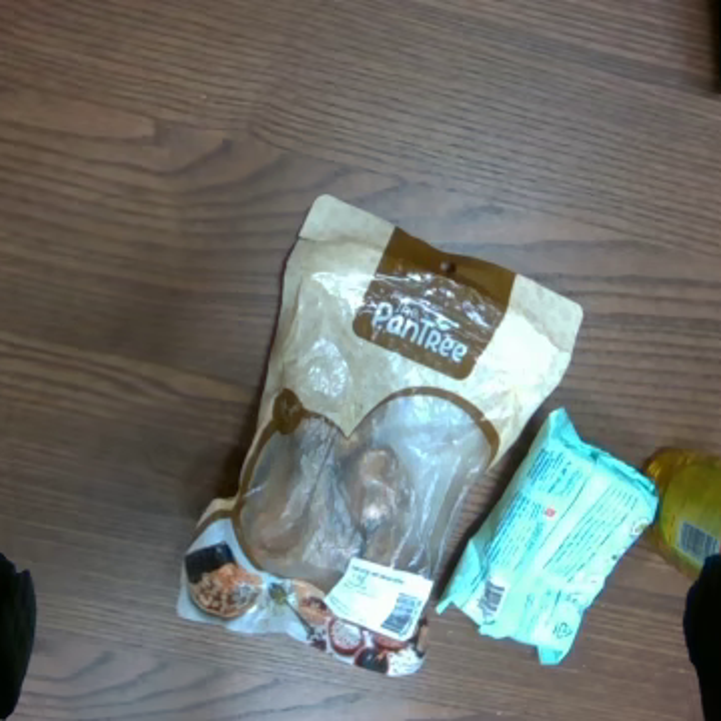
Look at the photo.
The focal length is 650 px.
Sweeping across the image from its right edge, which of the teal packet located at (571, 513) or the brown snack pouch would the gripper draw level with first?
the teal packet
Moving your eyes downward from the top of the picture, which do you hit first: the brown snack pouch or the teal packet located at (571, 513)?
the brown snack pouch
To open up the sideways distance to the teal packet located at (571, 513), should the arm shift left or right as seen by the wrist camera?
left
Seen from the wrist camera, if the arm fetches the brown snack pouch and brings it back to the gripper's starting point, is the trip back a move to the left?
yes
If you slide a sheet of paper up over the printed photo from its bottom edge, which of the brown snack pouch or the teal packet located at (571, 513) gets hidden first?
the teal packet
